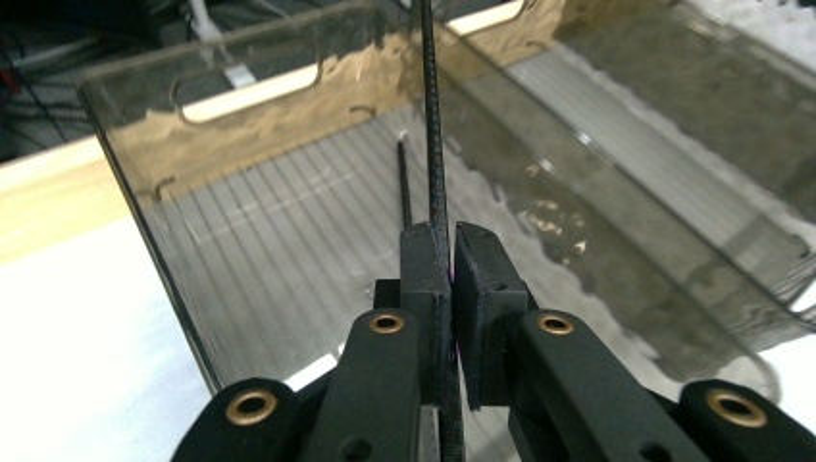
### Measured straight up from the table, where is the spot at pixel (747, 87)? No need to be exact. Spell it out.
five centimetres

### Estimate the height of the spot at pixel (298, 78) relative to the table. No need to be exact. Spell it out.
four centimetres

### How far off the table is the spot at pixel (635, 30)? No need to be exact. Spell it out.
four centimetres

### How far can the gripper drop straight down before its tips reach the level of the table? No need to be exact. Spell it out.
eleven centimetres

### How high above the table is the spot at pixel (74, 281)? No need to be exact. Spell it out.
zero centimetres

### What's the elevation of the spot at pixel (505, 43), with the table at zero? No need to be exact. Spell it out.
zero centimetres

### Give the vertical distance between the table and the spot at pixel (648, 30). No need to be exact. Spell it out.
four centimetres

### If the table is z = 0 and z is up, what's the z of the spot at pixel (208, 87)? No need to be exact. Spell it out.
five centimetres

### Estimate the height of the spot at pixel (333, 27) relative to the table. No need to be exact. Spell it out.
six centimetres

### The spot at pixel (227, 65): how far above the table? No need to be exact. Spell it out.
six centimetres

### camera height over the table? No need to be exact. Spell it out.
twenty-one centimetres

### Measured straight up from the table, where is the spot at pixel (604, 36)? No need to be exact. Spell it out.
two centimetres

